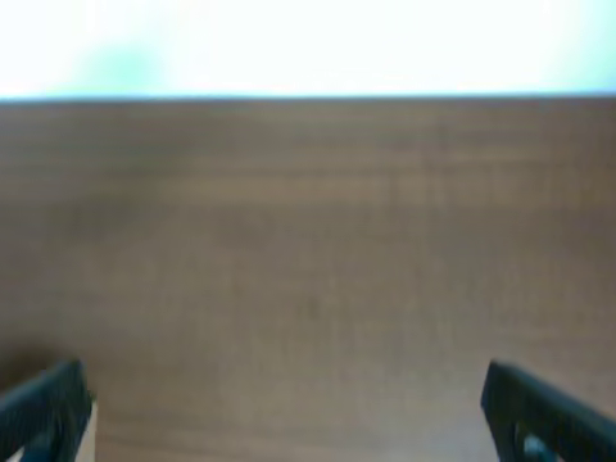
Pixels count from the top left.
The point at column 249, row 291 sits 43.7 centimetres from the camera.
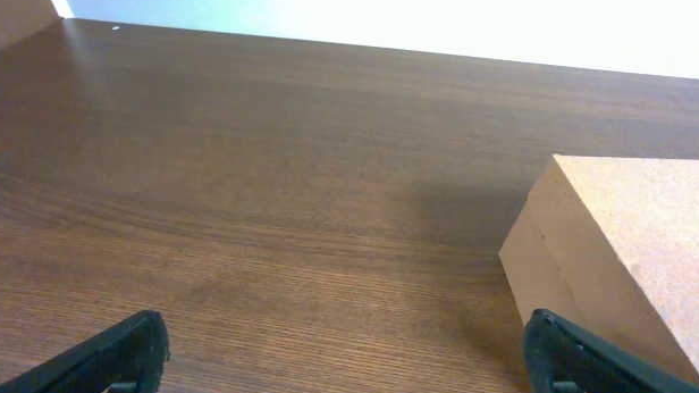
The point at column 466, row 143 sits 39.7 centimetres from the camera.
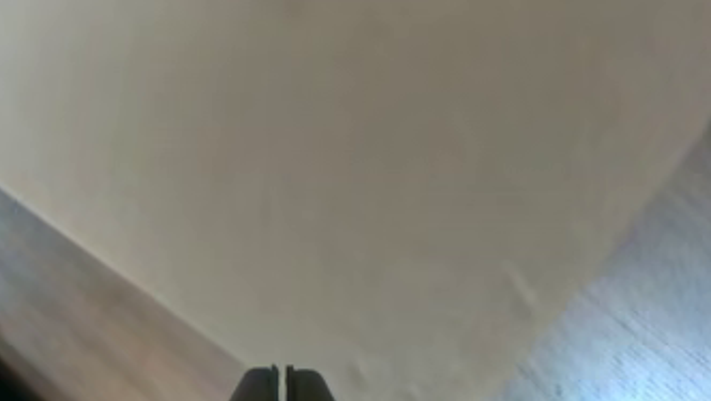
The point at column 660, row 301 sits 24.9 centimetres from the camera.
